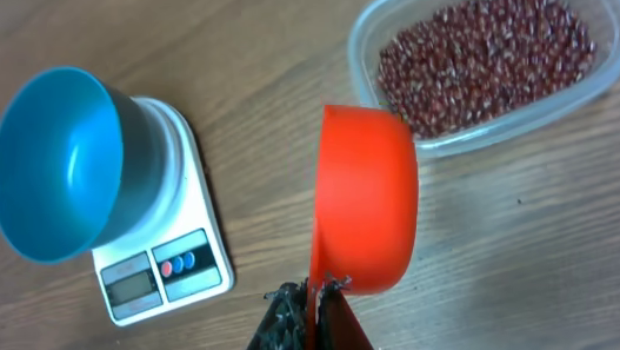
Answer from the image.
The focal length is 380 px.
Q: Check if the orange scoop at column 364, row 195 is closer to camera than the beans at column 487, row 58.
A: yes
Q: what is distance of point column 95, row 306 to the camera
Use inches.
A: About 17.0 in.
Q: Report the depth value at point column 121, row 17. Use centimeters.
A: 45.6 cm.
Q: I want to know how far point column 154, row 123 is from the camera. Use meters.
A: Point column 154, row 123 sits about 0.359 m away.
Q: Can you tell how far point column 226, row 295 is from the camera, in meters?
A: Maybe 0.367 m.
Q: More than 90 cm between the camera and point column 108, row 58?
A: no
